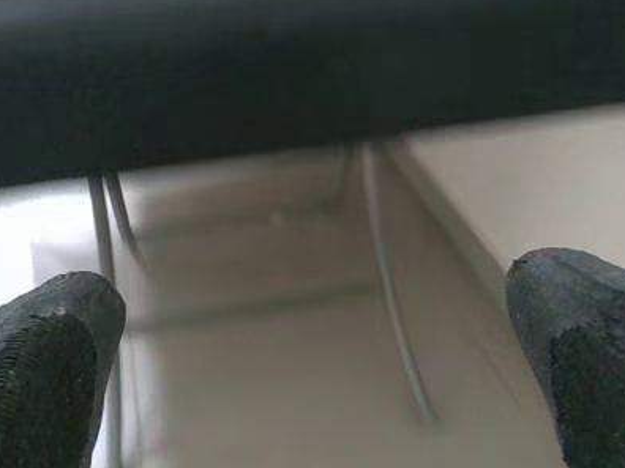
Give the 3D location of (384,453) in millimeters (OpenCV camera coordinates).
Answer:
(101, 309, 921)

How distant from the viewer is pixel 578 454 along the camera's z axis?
82 millimetres

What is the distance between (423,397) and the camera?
3.238ft

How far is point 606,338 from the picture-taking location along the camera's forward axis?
0.076 metres

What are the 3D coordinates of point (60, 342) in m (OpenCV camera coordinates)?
(-0.031, 0.014, 0.079)

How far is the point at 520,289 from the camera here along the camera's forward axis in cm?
9.7

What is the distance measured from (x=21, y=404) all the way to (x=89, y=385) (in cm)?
1.8

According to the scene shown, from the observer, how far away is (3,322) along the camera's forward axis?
3.07 inches

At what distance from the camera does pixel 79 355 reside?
3.30 inches

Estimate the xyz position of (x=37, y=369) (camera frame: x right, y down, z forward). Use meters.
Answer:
(-0.032, 0.016, 0.073)

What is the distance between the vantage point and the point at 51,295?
0.086 metres

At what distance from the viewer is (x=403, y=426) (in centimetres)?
94.9

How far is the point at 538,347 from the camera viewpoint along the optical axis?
90mm
